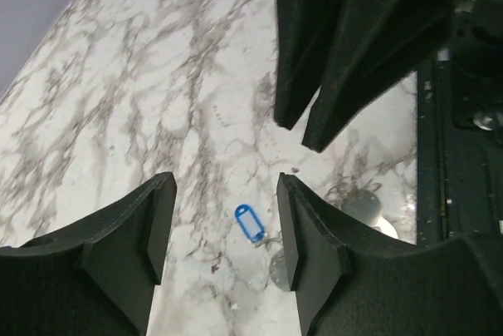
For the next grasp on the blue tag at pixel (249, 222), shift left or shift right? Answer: right
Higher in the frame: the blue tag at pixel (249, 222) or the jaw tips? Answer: the jaw tips
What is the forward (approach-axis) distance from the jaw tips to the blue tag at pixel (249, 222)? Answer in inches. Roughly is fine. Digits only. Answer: 4
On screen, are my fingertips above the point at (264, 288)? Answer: yes
